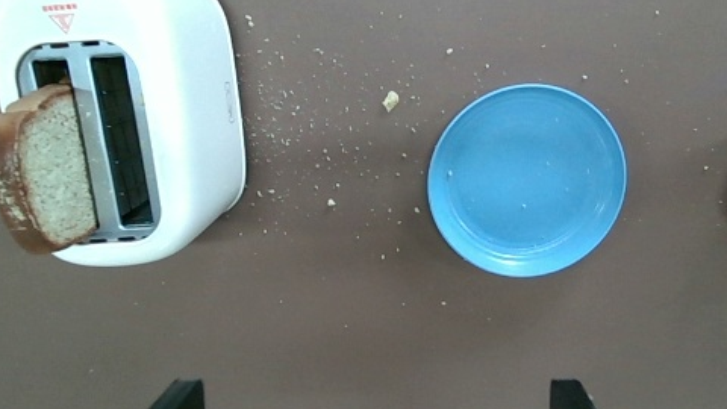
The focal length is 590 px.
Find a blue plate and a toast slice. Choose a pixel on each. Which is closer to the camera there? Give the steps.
Blue plate: at (527, 170), depth: about 59.6 cm
Toast slice: at (40, 185), depth: about 37.9 cm
Compare the depths: 37.9 < 59.6
Answer: toast slice
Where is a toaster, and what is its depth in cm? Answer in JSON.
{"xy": [137, 38], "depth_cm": 41.0}
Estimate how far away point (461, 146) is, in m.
0.586
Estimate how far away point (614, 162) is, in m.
0.582
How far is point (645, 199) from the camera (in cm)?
61.3
